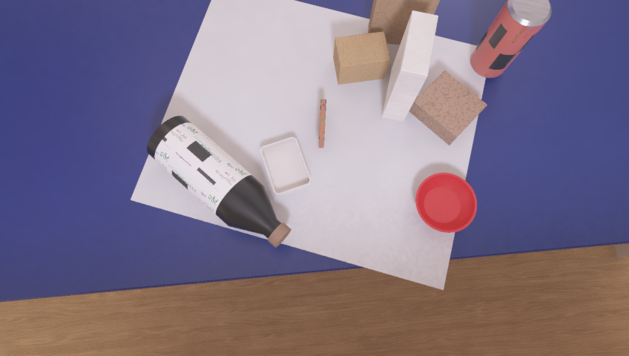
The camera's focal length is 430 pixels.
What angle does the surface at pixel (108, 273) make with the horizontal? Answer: ~0 degrees
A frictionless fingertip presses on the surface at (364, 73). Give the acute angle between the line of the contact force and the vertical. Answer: ~90 degrees
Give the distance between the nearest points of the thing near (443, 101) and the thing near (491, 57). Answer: ~4.7 cm
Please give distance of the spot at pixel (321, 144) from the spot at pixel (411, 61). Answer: ~16.8 cm
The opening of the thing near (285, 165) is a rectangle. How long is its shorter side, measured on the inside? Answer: ~4.8 cm
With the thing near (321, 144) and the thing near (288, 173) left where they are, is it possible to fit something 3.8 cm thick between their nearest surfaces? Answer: No
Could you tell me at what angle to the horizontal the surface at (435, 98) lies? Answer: ~0 degrees
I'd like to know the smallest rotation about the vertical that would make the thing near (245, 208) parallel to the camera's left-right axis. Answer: ~41 degrees
